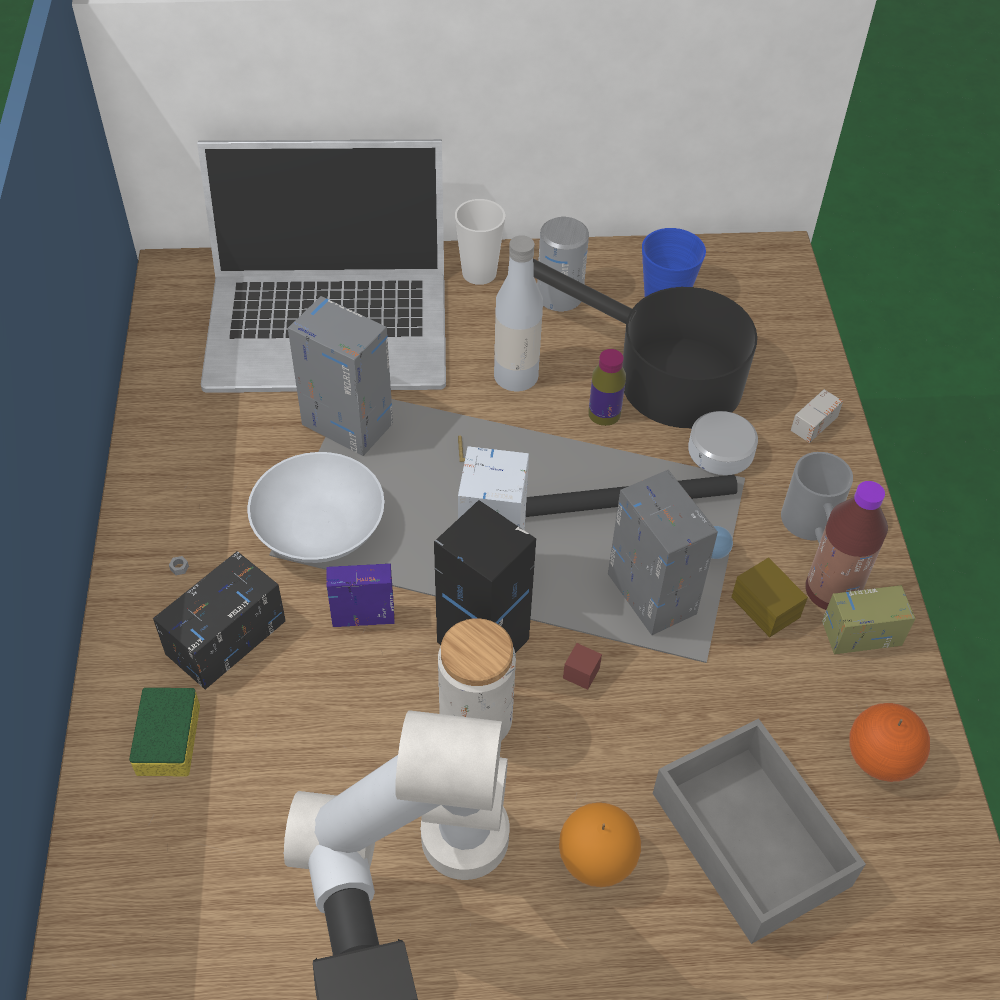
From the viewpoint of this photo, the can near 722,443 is one hundred sixty-six centimetres away.
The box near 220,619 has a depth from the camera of one hundred forty-three centimetres.
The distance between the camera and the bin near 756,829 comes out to one hundred thirty-seven centimetres.
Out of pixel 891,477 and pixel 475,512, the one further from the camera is pixel 891,477.
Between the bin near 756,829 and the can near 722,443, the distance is fifty centimetres.
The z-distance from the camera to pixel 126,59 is one hundred sixty-seven centimetres.
